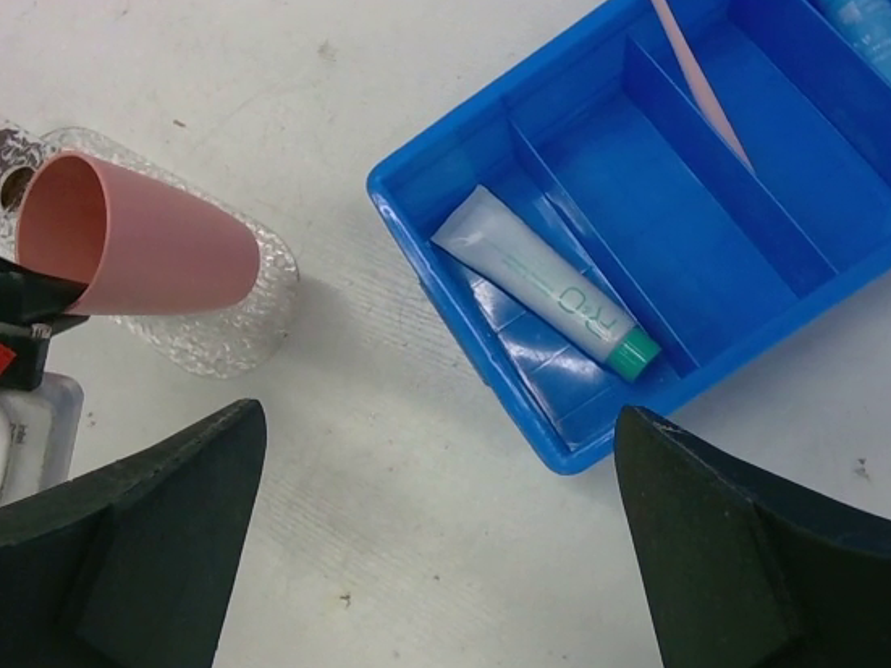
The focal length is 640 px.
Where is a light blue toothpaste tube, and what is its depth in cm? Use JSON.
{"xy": [890, 42], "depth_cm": 35.8}
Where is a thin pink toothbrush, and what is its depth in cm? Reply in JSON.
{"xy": [692, 67], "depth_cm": 34.4}
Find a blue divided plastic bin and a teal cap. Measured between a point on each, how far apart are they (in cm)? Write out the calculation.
Blue divided plastic bin: pixel (502, 102), depth ≈ 35.2 cm
Teal cap: pixel (634, 355), depth ≈ 35.4 cm
Offset across the image ≈ 15.8 cm
Depth offset = 35.4 - 35.2 = 0.2 cm
Straight-line distance = √(offset across the image² + depth offset²) = √(15.8² + 0.2²) = 15.8 cm
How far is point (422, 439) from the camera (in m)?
0.408
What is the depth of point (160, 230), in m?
0.305
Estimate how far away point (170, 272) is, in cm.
31.8
